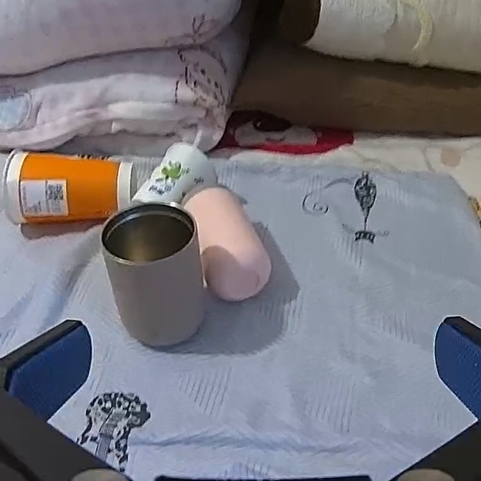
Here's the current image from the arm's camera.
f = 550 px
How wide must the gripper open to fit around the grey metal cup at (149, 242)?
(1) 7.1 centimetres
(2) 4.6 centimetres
1
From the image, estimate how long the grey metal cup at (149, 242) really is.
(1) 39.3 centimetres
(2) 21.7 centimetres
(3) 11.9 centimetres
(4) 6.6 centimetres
3
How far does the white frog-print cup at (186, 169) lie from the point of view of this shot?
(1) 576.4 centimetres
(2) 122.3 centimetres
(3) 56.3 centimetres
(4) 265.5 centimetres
3
